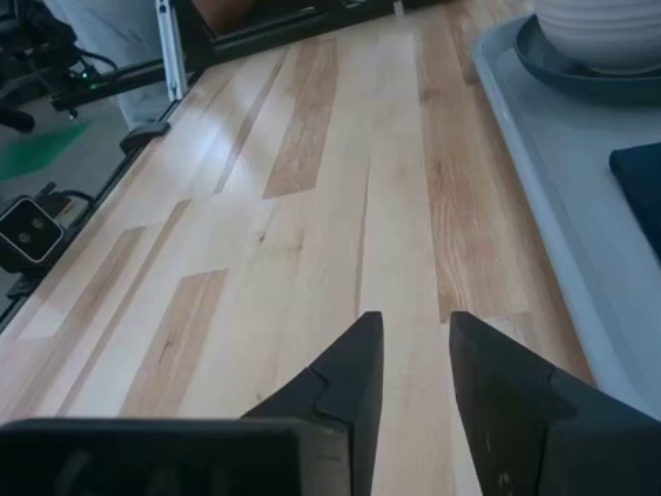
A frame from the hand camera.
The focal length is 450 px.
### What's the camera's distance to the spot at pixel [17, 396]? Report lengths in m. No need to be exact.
0.29 metres.

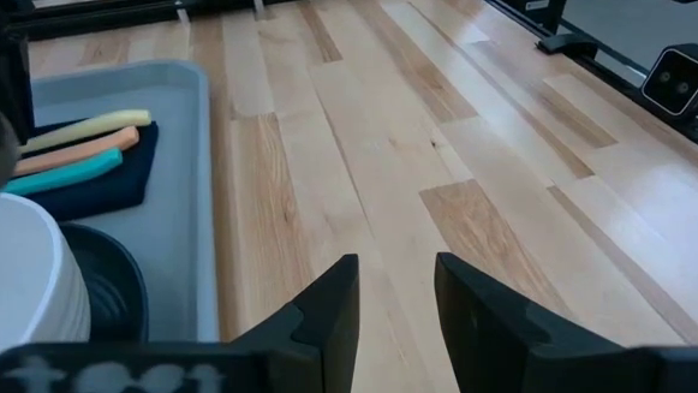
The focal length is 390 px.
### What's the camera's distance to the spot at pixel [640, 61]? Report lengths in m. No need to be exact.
2.07 metres.

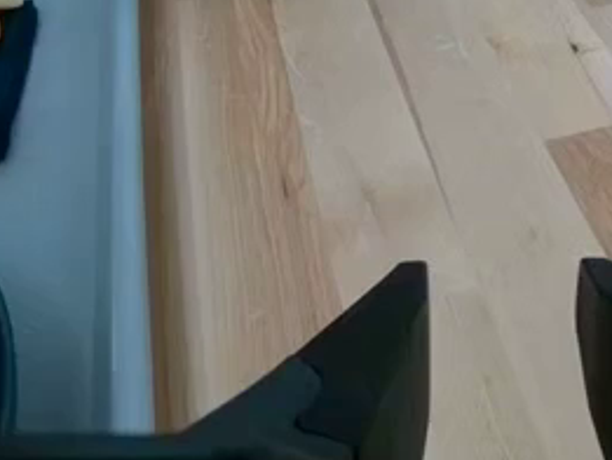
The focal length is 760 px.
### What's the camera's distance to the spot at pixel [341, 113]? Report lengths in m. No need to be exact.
0.30 metres.

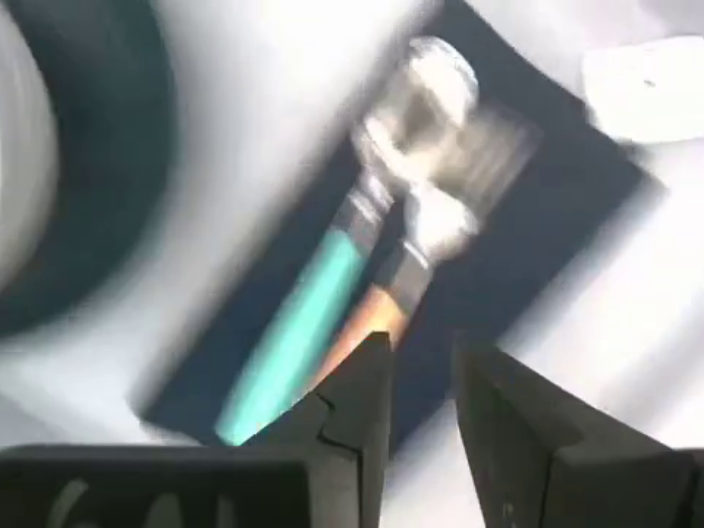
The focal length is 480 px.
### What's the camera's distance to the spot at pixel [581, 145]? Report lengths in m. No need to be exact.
0.20 metres.

